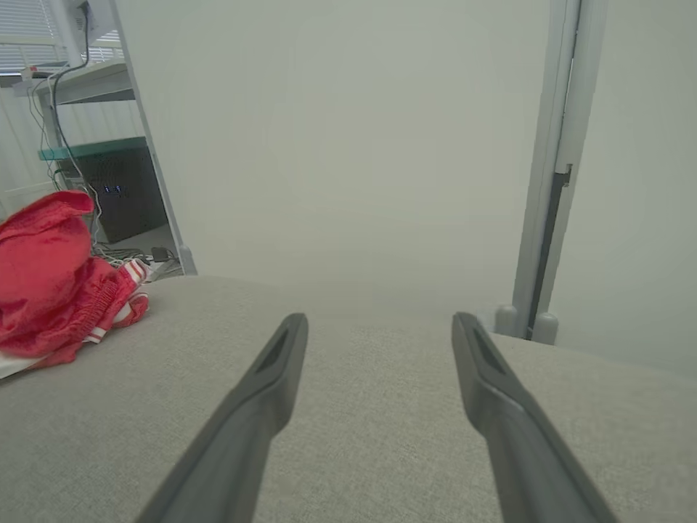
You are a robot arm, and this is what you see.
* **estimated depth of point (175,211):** 1113 mm
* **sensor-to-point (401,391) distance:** 295 mm
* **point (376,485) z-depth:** 215 mm
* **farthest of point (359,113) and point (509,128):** Point (359,113)
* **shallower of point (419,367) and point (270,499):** Point (270,499)
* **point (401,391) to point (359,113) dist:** 566 mm
